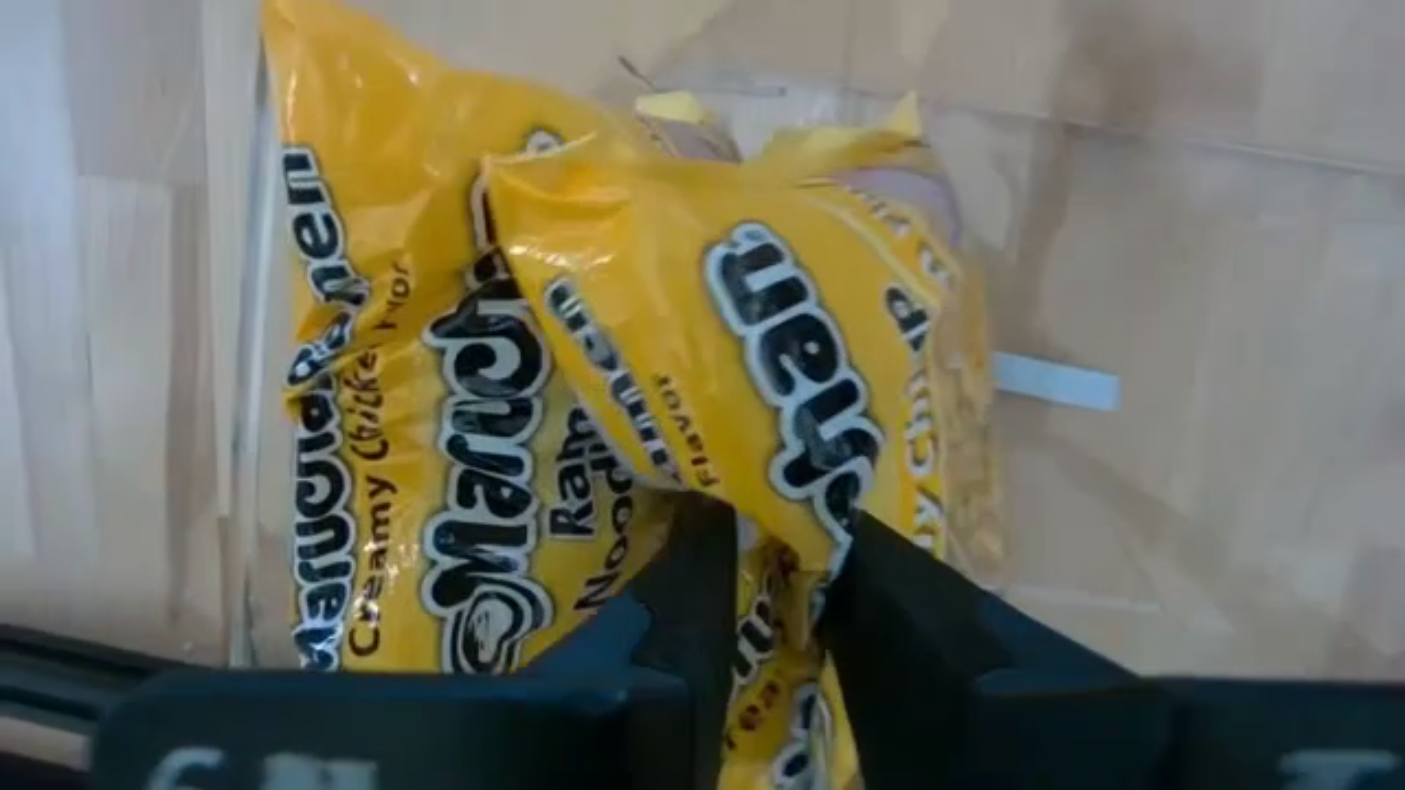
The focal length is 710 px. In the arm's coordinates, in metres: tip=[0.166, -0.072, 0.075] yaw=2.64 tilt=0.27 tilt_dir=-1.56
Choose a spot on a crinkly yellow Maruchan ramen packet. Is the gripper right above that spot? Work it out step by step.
Crinkly yellow Maruchan ramen packet: at (479, 523)
Spot straight below the gripper: (774, 526)
Offset right in the image ≈ -0.043 m
Offset up in the image ≈ 0.001 m
Image right, in the arm's axes = (cos(yaw), sin(yaw)) = (cos(2.64), sin(2.64)) = (-0.877, 0.481)
Image up, in the arm's axes = (-sin(yaw), cos(yaw)) = (-0.481, -0.877)
Move = offset right · image right + offset up · image up = -0.043 · (-0.877, 0.481) + 0.001 · (-0.481, -0.877) = (0.037, -0.022) m
New position = tip + move = (0.166, -0.072) + (0.037, -0.022) = (0.203, -0.094) m
Length of the move = √(0.037² + (-0.022)²) = 0.043 m
Lined up (within 0.02 m)? 0.043 ≥ 0.02, so no
